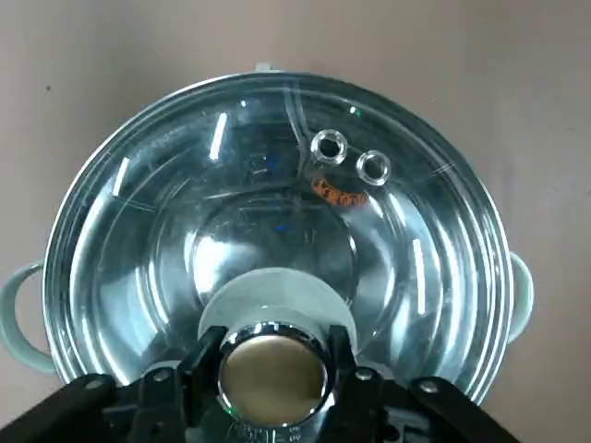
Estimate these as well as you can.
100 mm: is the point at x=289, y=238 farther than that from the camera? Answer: Yes.
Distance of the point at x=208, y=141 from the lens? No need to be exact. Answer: Around 20 cm.
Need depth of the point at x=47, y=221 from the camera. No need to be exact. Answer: Around 31 cm.
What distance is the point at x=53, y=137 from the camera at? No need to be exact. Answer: Around 30 cm.
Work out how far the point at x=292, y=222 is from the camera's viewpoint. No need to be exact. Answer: Around 26 cm.
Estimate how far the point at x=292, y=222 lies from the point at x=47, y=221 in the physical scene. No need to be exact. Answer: Around 22 cm.
